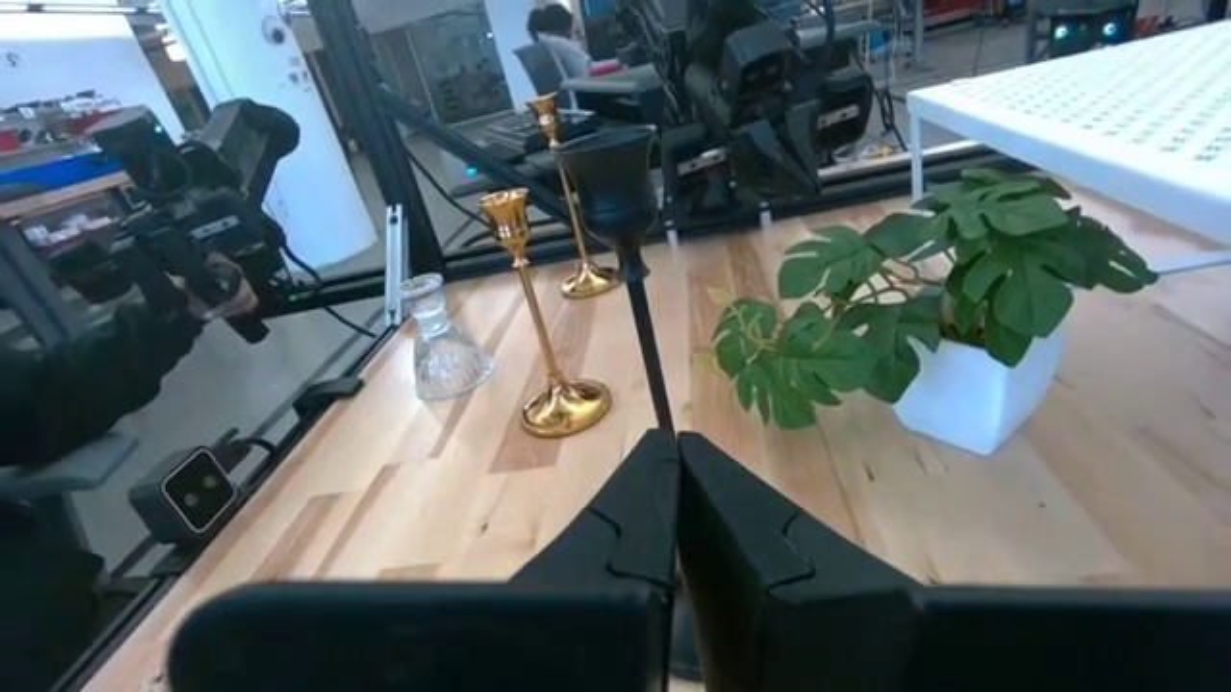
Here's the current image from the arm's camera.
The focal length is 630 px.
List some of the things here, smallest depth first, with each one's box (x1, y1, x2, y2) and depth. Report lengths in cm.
1. white perforated rack: [908, 21, 1231, 244], 24.3 cm
2. green potted plant: [714, 169, 1158, 454], 28.0 cm
3. gold candlestick holder: [479, 188, 612, 438], 43.5 cm
4. clear glass vase: [402, 273, 494, 400], 52.0 cm

